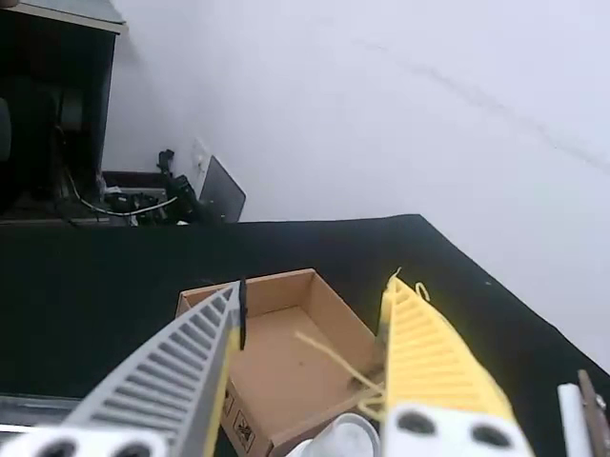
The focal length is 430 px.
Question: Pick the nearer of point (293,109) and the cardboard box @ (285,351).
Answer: The cardboard box @ (285,351) is closer to the camera.

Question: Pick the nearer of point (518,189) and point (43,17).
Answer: Point (518,189) is closer to the camera.

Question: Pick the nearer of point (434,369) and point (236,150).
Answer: Point (434,369) is closer to the camera.

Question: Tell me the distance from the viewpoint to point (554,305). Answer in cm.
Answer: The camera is 64.5 centimetres from point (554,305).

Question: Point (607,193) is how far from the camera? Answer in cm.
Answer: The camera is 58.0 centimetres from point (607,193).

